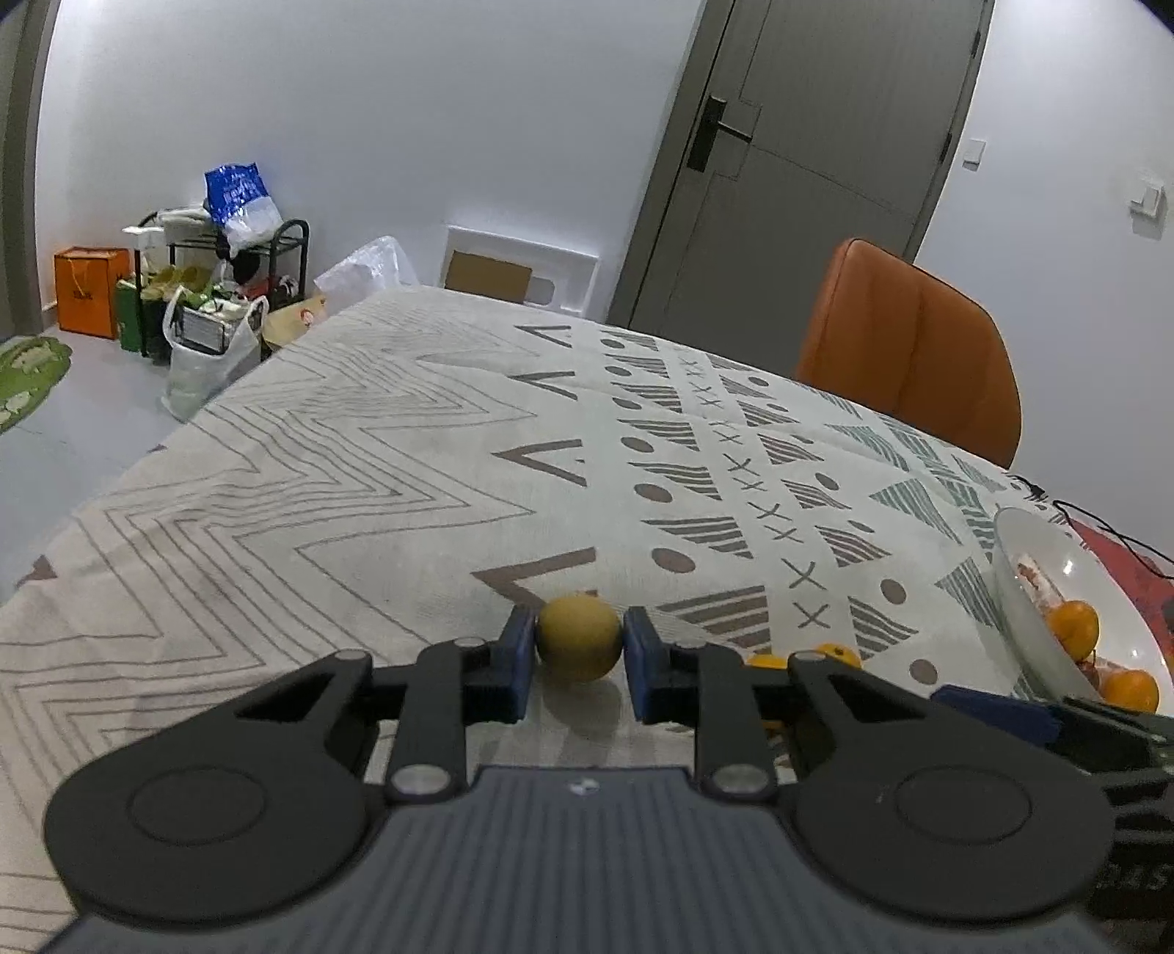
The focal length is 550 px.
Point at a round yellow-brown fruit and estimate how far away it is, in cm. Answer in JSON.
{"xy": [578, 637], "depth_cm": 13.7}
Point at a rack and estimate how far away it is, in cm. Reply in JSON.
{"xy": [141, 290], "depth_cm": 127.5}
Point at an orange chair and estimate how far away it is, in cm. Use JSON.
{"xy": [910, 353], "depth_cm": 69.3}
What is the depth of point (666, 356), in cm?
40.8
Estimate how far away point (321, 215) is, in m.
1.39
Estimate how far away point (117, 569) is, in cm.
13.3
